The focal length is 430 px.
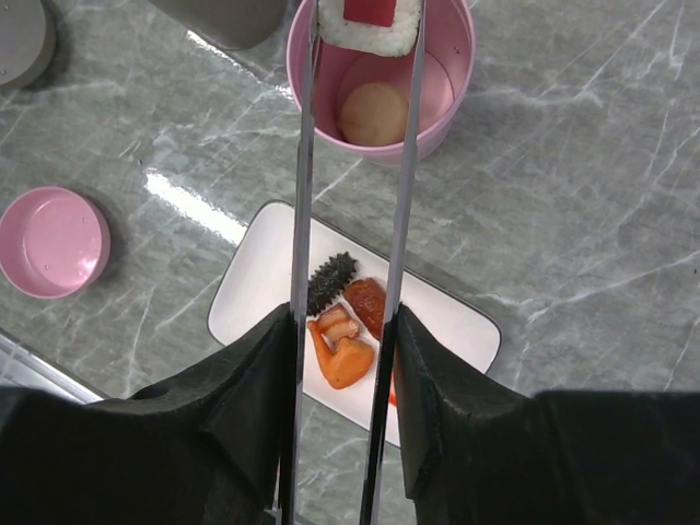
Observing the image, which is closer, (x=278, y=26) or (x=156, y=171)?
(x=278, y=26)

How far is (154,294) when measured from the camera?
45.3cm

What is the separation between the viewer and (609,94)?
0.360m

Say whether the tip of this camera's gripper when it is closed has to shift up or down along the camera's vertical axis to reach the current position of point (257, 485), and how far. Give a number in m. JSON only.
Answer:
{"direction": "down", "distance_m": 0.030}

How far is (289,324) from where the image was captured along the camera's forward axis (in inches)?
5.18

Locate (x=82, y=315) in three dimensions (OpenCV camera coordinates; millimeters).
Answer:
(-304, 61, 470)

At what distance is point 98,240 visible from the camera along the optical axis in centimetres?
44.1

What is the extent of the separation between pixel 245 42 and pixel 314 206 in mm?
158

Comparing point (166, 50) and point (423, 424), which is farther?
point (166, 50)

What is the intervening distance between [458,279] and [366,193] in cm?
11.8

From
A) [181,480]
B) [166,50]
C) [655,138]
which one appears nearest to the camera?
[181,480]

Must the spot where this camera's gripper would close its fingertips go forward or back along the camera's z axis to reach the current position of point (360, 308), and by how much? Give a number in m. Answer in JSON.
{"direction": "forward", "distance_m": 0.246}

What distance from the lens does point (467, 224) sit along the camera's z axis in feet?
1.296

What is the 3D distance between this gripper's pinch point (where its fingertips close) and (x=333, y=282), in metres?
0.243

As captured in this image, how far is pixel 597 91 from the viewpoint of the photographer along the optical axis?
361 millimetres

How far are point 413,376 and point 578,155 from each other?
35.5cm

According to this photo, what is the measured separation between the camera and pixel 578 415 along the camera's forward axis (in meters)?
0.032

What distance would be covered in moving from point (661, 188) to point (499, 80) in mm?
168

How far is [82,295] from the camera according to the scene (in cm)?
46.6

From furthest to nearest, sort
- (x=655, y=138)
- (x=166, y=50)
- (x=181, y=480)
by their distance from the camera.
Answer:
(x=166, y=50)
(x=655, y=138)
(x=181, y=480)

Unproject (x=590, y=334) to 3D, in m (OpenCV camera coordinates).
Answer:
(0.215, 0.069, 0.396)

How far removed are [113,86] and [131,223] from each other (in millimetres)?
135

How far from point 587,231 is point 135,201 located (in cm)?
43.8

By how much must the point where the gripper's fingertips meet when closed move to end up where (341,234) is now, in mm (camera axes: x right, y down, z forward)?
(-10, -42, 248)

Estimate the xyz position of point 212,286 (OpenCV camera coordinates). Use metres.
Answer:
(-0.149, 0.027, 0.442)

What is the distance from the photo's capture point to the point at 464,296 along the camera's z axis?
1.333 feet

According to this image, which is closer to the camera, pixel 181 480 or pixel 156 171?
pixel 181 480
